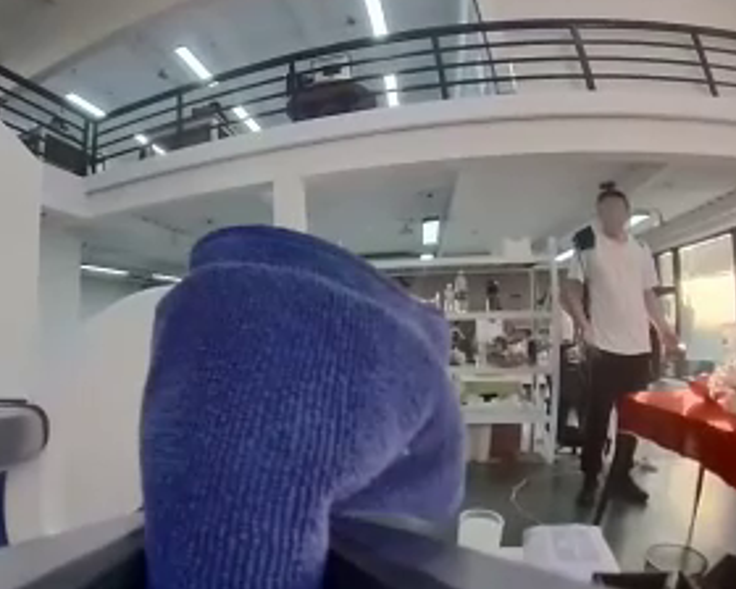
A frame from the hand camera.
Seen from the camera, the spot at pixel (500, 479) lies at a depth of 274.7 centimetres.
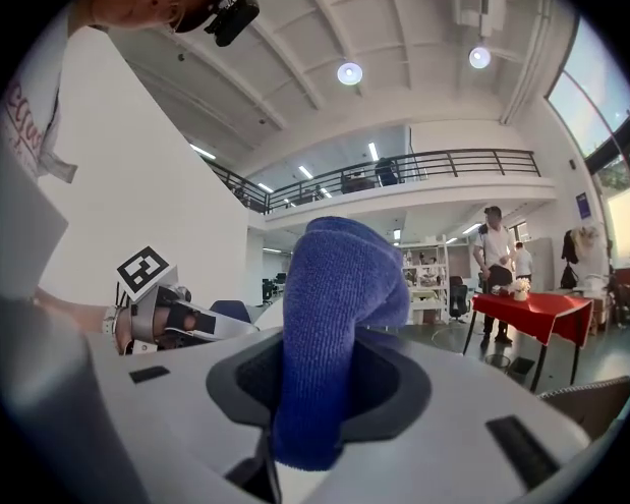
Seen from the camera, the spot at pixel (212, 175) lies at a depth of 168.4 centimetres.
